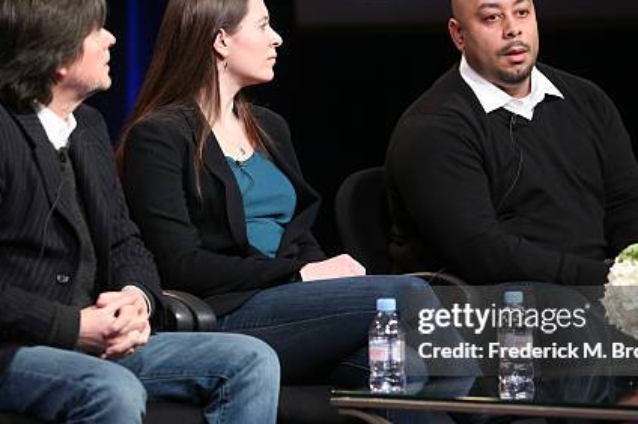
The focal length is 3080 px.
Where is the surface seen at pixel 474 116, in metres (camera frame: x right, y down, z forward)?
(0.39, -0.24, 7.70)

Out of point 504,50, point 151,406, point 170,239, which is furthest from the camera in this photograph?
point 504,50

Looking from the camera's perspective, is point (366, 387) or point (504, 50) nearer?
point (366, 387)

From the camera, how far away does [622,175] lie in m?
7.98

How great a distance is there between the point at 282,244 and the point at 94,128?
0.94 metres

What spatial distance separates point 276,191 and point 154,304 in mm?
954

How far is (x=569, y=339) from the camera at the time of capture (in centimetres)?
610

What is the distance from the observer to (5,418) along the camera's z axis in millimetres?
5275

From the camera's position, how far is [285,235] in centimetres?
707

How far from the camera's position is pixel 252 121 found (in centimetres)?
724

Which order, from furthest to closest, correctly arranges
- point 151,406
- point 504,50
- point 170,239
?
point 504,50 → point 170,239 → point 151,406

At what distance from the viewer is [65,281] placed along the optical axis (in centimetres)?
570

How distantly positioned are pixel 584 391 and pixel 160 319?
115 centimetres

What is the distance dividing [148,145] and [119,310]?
111 centimetres

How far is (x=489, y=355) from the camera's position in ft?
19.3

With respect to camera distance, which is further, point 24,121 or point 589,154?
point 589,154

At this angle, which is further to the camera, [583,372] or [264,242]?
[264,242]

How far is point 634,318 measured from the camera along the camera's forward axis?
571 centimetres

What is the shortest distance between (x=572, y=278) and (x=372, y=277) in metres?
1.06

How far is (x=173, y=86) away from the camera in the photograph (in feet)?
23.3

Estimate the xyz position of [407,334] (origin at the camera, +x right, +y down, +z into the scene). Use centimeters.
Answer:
(18, 24, 614)

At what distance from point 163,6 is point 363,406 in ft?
20.9

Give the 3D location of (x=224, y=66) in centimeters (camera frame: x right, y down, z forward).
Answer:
(-22, -33, 710)
